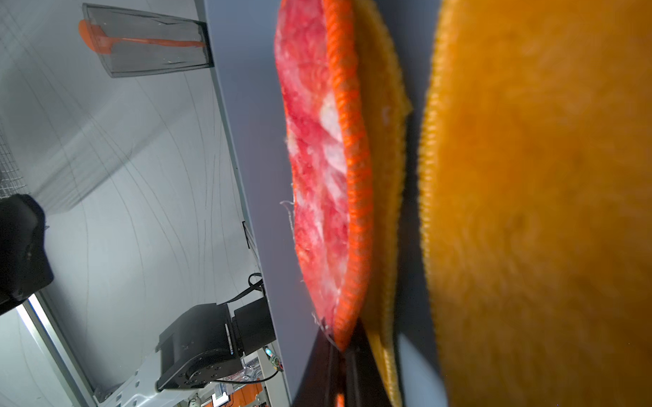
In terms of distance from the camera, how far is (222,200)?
62.0 cm

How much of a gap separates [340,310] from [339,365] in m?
0.015

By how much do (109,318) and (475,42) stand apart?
31.65 inches

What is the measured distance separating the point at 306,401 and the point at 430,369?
2.02 inches

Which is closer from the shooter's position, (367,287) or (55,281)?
(367,287)

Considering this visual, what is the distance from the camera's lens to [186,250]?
616 millimetres

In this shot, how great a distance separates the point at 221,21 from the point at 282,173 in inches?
2.59

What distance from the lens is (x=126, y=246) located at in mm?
555

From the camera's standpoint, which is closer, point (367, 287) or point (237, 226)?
point (367, 287)

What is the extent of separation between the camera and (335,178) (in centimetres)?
7.6

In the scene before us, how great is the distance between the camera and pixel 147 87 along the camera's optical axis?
490 mm

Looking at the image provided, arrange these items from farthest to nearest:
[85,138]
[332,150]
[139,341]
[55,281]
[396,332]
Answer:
[139,341], [55,281], [85,138], [396,332], [332,150]

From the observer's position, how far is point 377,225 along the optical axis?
0.078 m

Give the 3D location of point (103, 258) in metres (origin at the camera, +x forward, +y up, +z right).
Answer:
(0.543, -0.110, -0.481)

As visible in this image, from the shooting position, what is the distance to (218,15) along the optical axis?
98mm

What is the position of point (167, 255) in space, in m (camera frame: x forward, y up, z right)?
(0.599, -0.117, -0.384)

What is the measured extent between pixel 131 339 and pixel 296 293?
2.327ft

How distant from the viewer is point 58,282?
52.1 cm

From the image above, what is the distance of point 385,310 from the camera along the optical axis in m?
0.087

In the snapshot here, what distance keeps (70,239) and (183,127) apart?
305 mm

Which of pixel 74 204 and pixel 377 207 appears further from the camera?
pixel 74 204

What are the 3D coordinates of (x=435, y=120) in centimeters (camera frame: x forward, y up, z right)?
(4.9, 1.6, 2.3)

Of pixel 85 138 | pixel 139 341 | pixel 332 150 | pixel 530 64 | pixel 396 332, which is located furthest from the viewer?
pixel 139 341
